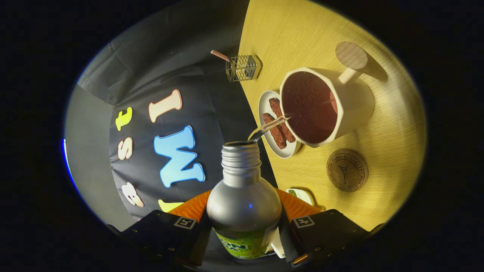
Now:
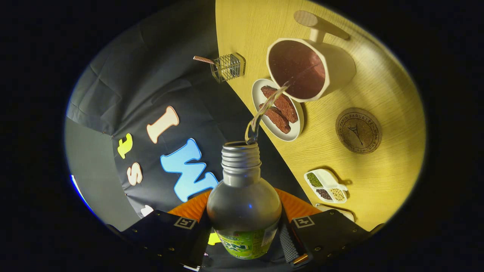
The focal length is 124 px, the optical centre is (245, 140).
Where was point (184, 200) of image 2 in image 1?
[168, 186]
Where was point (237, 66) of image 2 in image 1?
[252, 69]
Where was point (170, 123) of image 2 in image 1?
[172, 106]
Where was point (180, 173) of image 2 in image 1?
[169, 158]
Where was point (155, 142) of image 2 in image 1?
[153, 121]
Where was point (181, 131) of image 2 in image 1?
[181, 117]
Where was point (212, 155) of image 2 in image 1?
[205, 147]
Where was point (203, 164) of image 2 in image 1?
[194, 154]
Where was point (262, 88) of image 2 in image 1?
[270, 100]
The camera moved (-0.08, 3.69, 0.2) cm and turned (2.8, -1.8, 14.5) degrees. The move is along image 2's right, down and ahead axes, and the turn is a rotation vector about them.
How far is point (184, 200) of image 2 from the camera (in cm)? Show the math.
In image 1: (168, 186)
Lens distortion: too large to triangulate
Depth ≈ 55.1 cm
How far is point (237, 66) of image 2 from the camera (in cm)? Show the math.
In image 1: (252, 69)
Lens distortion: too large to triangulate
Depth ≈ 34.4 cm
